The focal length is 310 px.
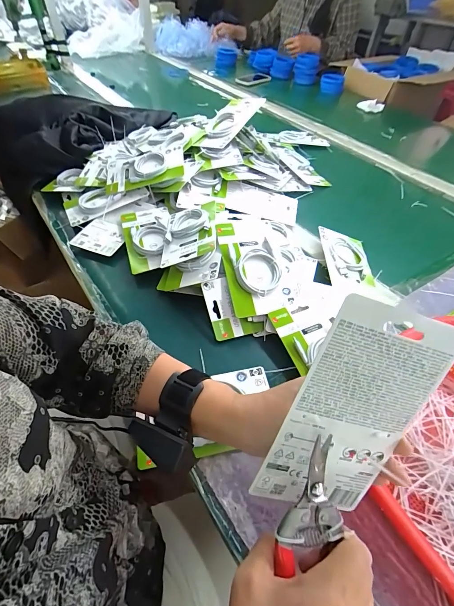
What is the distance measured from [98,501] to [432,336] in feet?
1.04

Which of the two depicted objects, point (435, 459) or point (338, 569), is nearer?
point (338, 569)

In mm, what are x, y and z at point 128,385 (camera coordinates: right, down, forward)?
(-100, 84, 305)

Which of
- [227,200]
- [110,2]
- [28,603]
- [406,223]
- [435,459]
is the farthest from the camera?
[110,2]

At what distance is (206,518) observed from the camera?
1.608ft

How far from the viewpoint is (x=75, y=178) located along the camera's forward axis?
741mm

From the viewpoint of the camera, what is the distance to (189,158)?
70.3 cm

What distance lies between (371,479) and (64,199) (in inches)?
31.23

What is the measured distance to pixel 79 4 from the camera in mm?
1927

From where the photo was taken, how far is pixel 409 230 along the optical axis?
30.41 inches

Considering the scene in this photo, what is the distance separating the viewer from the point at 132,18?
1.71 m

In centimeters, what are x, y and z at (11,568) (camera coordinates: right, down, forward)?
(-12.3, 15.2, 16.7)

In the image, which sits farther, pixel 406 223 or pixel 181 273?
pixel 406 223

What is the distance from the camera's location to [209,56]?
1.59 metres

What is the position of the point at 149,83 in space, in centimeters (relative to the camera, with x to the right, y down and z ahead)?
(-45.8, -128.2, 182.4)

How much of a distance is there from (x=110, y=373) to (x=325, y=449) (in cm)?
20.7

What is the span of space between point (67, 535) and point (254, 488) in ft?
0.50

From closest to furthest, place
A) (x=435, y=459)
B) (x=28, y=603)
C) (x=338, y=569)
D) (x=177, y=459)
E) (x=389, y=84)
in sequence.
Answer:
1. (x=28, y=603)
2. (x=338, y=569)
3. (x=177, y=459)
4. (x=435, y=459)
5. (x=389, y=84)

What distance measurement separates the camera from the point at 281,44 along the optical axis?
164.7 cm

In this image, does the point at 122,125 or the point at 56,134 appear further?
the point at 122,125

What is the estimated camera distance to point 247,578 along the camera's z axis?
201 mm

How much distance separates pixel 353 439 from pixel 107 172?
73.3 centimetres

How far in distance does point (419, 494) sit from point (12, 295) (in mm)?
463
